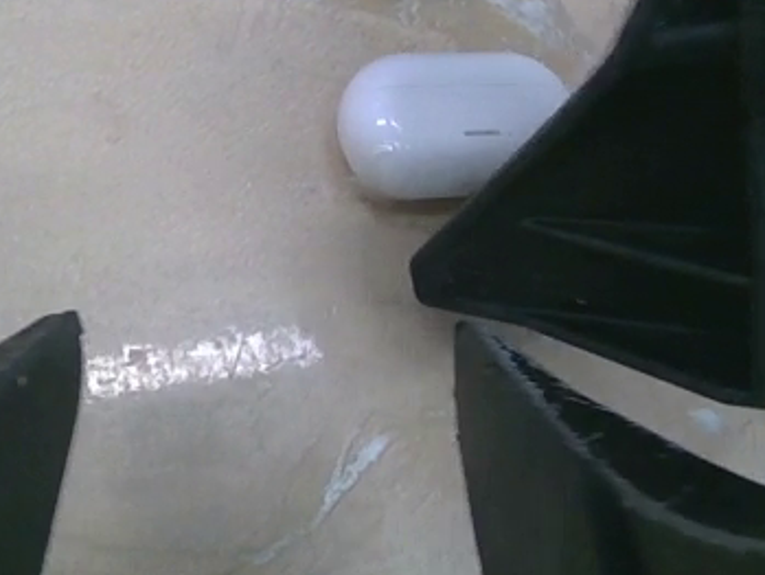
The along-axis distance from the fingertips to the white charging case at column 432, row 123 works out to 0.079m.
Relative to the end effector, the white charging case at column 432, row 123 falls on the right.
